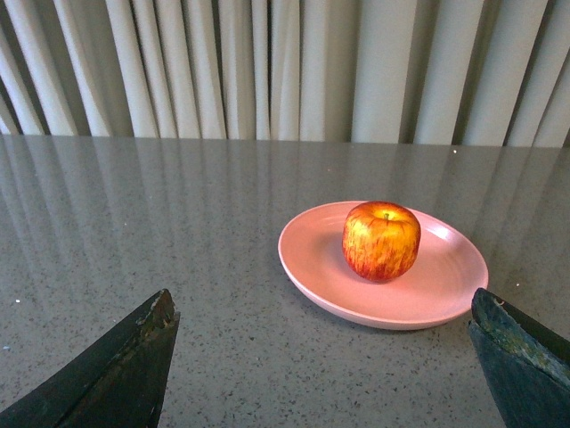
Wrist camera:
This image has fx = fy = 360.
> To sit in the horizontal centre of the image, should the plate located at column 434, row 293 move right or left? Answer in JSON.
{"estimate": "left"}
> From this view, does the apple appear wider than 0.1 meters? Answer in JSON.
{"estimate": false}
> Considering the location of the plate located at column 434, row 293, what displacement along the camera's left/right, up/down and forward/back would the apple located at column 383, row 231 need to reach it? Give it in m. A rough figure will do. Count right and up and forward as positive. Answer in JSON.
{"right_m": 0.05, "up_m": -0.06, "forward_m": 0.02}
